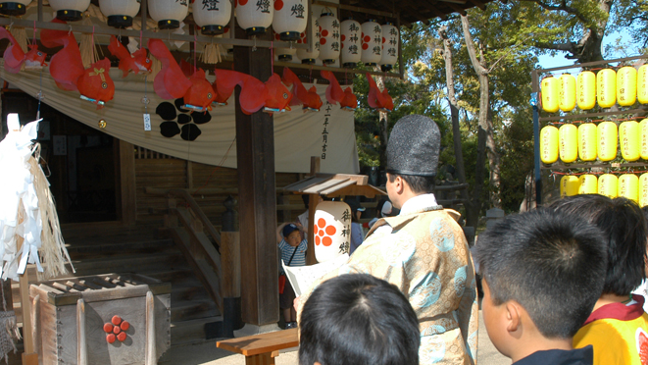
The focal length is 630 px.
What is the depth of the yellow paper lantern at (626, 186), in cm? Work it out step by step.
Opposite edges: (629, 173), (629, 199)
True size ~ 33.3 cm
Size in the image = 199 - 173 = 26 px
Distance from the camera = focal length * true size / size in the image = 630 * 33.3 / 26 = 806.9 cm
